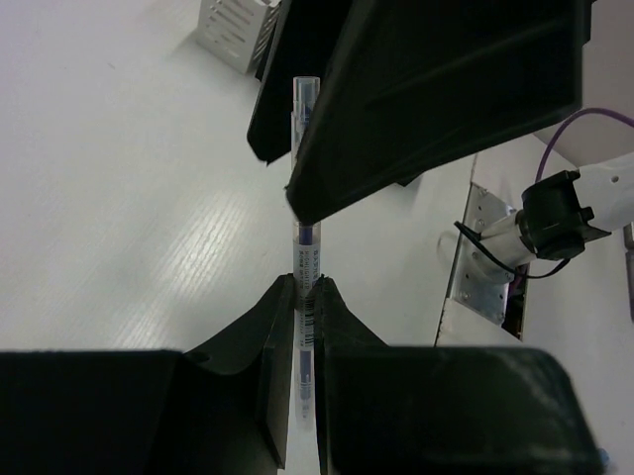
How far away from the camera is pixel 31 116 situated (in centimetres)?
37.3

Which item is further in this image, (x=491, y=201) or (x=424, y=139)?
(x=491, y=201)

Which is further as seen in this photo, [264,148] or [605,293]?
[605,293]

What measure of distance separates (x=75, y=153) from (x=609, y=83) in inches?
29.71

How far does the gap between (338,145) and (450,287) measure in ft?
1.475

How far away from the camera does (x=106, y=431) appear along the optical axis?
3.0 centimetres

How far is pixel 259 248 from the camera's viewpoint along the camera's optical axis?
1.375 ft

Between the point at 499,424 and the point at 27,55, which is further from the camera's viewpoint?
the point at 27,55

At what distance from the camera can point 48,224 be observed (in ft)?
1.132

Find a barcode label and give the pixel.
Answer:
(309, 309)

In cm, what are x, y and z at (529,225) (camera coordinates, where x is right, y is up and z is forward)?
(24.3, 1.5, 44.8)

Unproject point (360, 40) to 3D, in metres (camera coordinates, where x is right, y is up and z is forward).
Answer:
(0.009, 0.045, 0.087)

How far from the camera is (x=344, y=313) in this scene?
0.103 meters

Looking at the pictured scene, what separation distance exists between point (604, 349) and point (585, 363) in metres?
0.058

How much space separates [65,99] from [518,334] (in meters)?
0.613

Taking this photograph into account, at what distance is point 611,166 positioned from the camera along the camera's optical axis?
1.263ft

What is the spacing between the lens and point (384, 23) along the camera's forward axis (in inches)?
3.43

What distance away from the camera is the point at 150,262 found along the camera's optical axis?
36.8 cm
